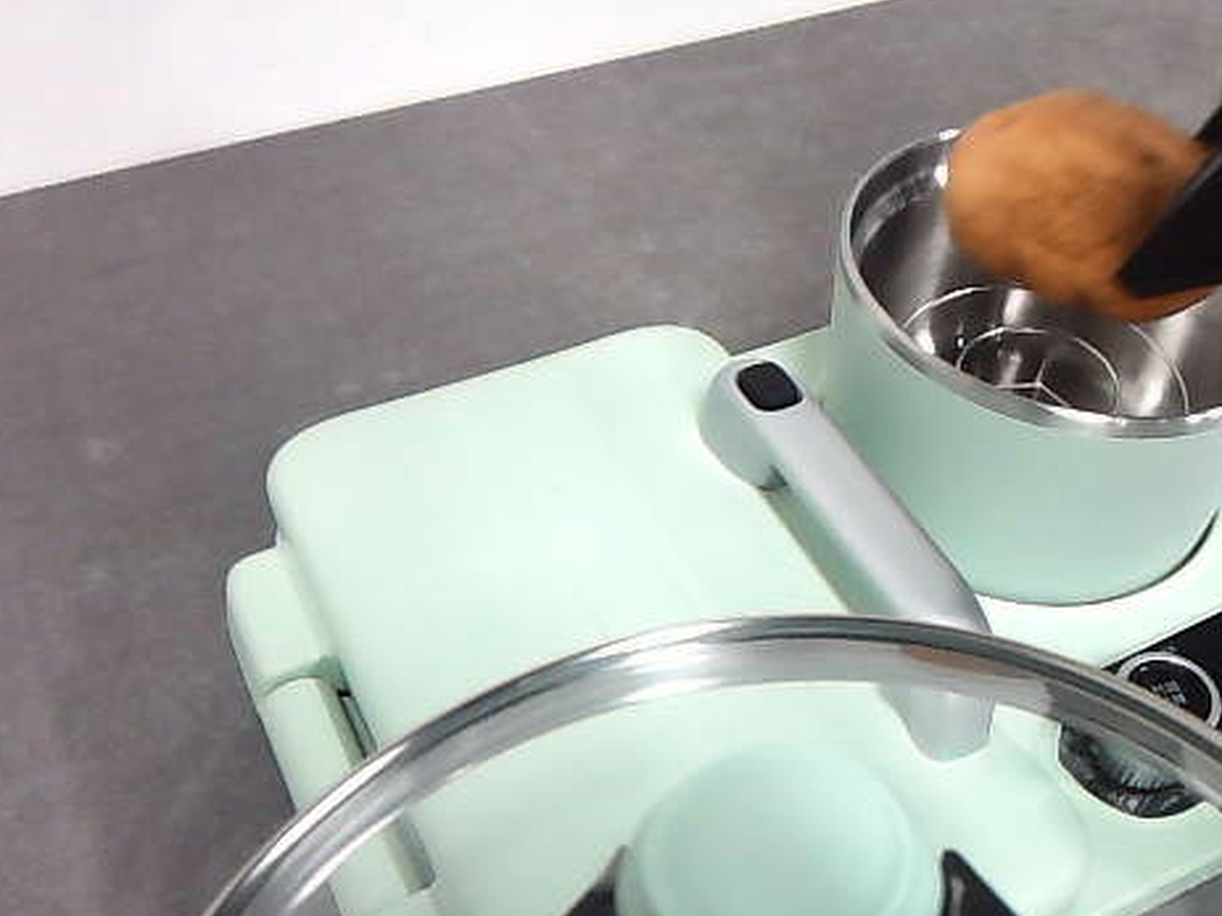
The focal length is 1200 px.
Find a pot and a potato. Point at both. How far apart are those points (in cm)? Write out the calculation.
Pot: pixel (1028, 455), depth ≈ 36.1 cm
Potato: pixel (1059, 196), depth ≈ 36.3 cm
Difference in the image plane ≈ 7.9 cm
Depth difference = 36.3 − 36.1 = 0.2 cm
Distance = √(difference in the image plane² + depth difference²) = √(7.9² + 0.2²) = 7.9 cm
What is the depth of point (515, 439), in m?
0.40
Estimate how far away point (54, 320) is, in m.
0.54
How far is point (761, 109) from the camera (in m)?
0.70
